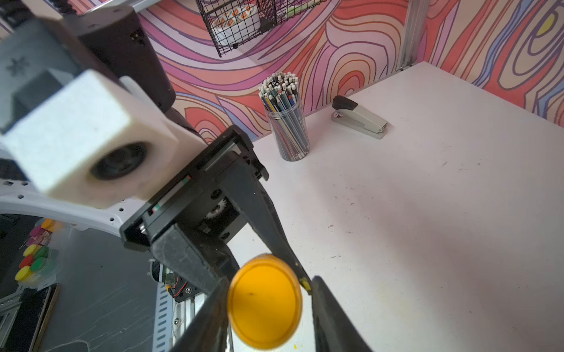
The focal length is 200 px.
- Estimate the camera's range to pixel (421,199). Roughly is fine.
- 37 cm or so.
- Is it more than 80 cm from the camera to pixel (494,25)?
- No
- Please compute the straight-line distance between pixel (147,338) and pixel (213,31). Roughly is fine.
- Just about 54 cm.
